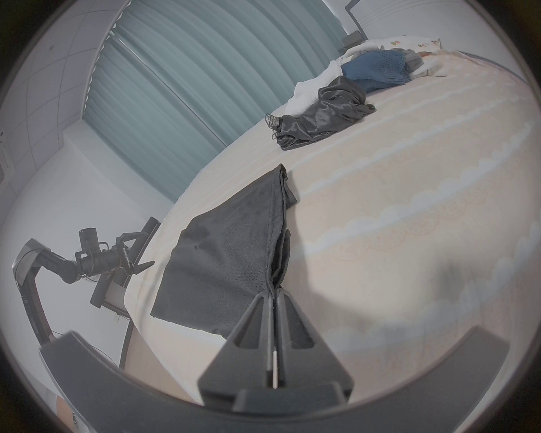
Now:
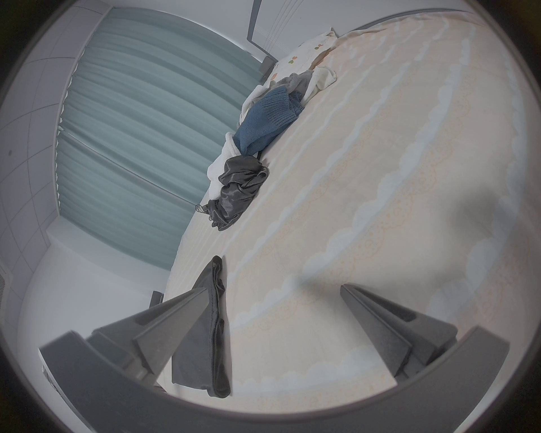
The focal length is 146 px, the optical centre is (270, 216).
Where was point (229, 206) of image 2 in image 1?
[325, 119]
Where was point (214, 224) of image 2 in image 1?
[281, 140]
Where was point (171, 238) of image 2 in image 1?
[186, 170]
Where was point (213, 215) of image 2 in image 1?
[292, 127]
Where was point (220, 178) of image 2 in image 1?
[321, 89]
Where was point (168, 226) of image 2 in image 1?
[188, 157]
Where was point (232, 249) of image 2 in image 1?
[321, 159]
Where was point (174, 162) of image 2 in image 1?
[220, 94]
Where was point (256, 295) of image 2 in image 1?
[393, 197]
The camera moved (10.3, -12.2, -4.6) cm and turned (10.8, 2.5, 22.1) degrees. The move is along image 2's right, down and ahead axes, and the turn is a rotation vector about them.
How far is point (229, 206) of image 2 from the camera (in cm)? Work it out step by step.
Match in image 1: (325, 119)
Lens distortion: too large to triangulate
Depth ≈ 28.8 cm
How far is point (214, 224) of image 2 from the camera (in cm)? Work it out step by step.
Match in image 1: (281, 140)
Lens distortion: too large to triangulate
Depth ≈ 36.0 cm
